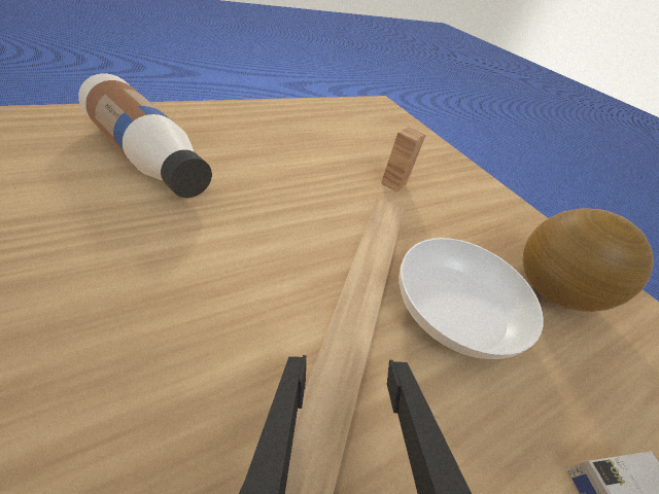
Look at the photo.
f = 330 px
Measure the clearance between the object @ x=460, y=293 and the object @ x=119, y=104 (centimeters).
14.5 cm

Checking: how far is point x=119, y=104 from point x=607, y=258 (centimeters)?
33.1 cm

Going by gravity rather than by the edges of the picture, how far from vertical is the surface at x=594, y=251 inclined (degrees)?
40 degrees

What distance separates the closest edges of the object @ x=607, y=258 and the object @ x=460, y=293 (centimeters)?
1.1 cm

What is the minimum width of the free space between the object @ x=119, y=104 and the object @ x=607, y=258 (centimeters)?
22.3 cm

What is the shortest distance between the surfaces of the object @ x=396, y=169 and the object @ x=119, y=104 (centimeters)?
14.5 cm

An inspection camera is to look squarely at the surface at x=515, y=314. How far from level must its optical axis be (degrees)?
47 degrees

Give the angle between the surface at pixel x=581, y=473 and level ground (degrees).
90 degrees

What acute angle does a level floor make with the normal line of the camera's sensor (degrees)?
44 degrees

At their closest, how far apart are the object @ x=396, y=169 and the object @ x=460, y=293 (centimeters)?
8.2 cm

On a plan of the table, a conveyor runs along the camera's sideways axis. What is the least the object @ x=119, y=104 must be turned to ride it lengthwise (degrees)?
45 degrees

